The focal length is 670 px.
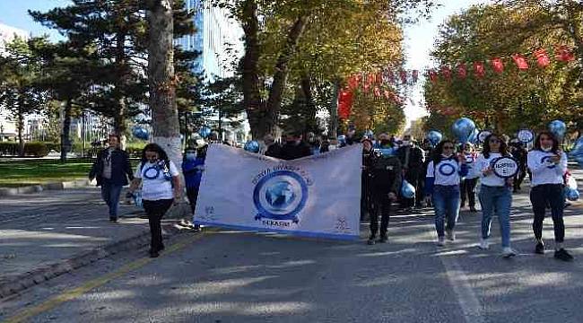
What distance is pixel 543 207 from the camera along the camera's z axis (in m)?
9.19

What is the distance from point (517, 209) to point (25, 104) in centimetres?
4185

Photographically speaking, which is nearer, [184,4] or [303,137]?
[303,137]

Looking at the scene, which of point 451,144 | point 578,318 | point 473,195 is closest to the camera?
point 578,318

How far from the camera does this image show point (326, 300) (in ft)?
22.1

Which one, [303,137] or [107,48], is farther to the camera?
[107,48]

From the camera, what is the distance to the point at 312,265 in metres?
8.80

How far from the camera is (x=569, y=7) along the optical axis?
83.0 feet

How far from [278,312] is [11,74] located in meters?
40.7

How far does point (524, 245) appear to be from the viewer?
404 inches

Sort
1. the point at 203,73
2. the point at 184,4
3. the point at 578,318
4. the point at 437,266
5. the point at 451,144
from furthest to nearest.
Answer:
1. the point at 203,73
2. the point at 184,4
3. the point at 451,144
4. the point at 437,266
5. the point at 578,318

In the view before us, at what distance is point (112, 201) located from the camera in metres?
13.0

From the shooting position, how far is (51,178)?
91.4 feet

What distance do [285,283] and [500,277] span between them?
8.16 ft

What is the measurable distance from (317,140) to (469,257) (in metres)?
9.64

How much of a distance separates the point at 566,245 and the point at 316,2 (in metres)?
11.7

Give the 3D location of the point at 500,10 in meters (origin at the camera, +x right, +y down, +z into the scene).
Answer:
(8.58, -6.22, 27.73)

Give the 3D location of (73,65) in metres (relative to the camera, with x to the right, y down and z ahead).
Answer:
(-12.08, -5.28, 37.28)

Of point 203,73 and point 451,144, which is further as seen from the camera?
point 203,73

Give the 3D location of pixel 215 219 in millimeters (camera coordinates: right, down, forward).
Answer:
(-1322, 1009, 11758)

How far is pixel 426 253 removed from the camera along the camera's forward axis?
9578mm

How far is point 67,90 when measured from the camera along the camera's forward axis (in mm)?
37688

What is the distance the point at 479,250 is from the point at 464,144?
7403 mm
